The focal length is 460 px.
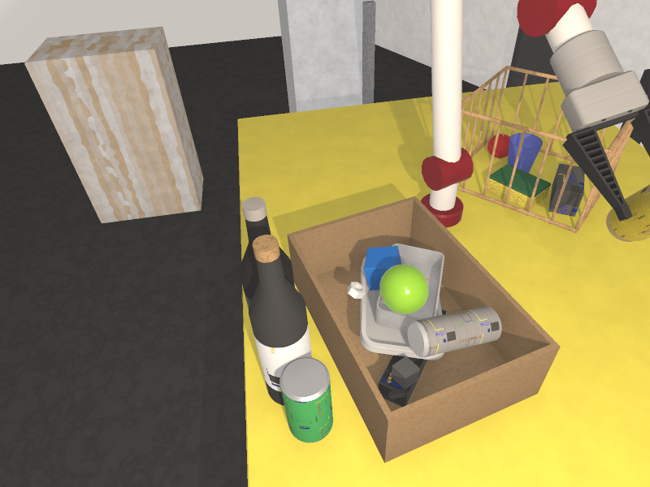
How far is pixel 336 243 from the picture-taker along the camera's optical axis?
87.5cm

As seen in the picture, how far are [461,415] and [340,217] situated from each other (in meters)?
0.525

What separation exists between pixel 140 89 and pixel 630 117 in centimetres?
203.1

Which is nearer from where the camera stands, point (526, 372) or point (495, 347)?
point (526, 372)

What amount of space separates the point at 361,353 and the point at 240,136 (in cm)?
81.6

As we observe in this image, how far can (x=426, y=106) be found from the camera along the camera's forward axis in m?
1.426

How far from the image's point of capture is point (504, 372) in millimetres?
605

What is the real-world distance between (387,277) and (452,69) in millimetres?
405

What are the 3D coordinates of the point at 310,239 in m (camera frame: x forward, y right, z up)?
(0.844, -0.026, 0.007)

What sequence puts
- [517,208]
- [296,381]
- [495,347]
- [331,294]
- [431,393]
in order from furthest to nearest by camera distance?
[517,208] → [331,294] → [495,347] → [431,393] → [296,381]

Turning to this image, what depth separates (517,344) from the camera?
2.297 feet

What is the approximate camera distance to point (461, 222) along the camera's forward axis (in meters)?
1.010

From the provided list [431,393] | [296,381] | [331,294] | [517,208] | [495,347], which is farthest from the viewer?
[517,208]

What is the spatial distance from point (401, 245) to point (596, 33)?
412 mm

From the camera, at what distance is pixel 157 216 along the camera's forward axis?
2.597 meters

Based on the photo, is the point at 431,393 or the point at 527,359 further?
the point at 431,393

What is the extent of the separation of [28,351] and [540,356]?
2049 mm

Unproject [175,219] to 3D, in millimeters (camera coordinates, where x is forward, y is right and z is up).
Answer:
(2567, -824, 132)

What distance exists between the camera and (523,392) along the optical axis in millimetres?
678

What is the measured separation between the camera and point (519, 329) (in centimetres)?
68.5

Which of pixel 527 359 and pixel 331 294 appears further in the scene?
pixel 331 294

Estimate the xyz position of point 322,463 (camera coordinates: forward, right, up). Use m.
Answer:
(0.643, -0.004, -0.305)

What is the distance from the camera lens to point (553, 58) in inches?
25.26
